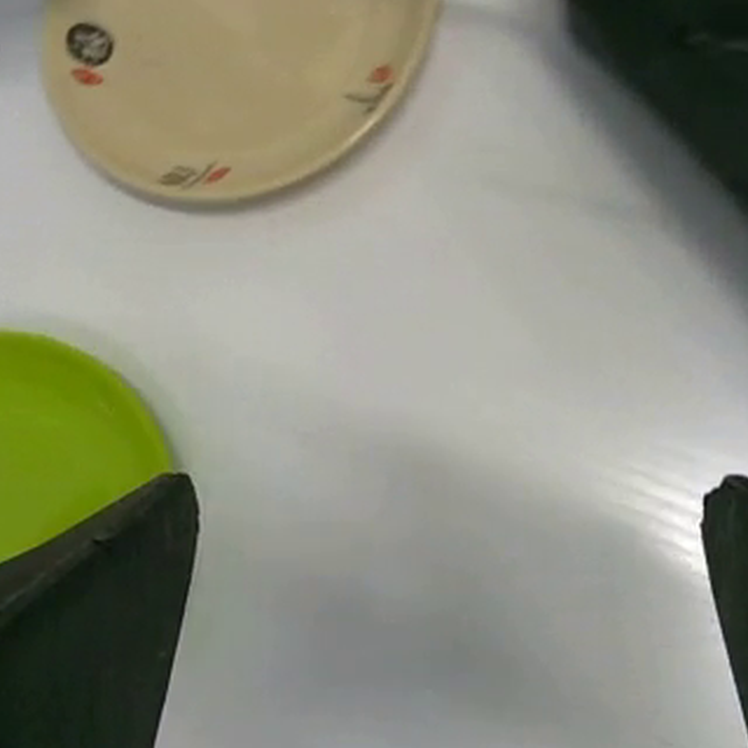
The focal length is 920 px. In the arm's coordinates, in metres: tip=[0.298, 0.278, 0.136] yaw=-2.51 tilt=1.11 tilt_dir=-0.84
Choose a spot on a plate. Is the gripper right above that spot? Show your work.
Plate: at (244, 10)
Going straight down, the gripper lands at: (545, 541)
Gap right in the picture ≈ -0.109 m
Gap up in the picture ≈ 0.202 m
Picture right, in the arm's axes = (cos(yaw), sin(yaw)) = (cos(-2.51), sin(-2.51)) = (-0.807, -0.590)
Picture up, in the arm's axes = (-sin(yaw), cos(yaw)) = (0.590, -0.807)
Move = gap right × picture right + gap up × picture up = -0.109 × (-0.807, -0.590) + 0.202 × (0.590, -0.807) = (0.207, -0.099) m
New position = tip + move = (0.298, 0.278) + (0.207, -0.099) = (0.505, 0.179) m
Distance to move = √(0.207² + (-0.099)²) = 0.229 m
Lined up (within 0.02 m)? 0.229 ≥ 0.02, so no
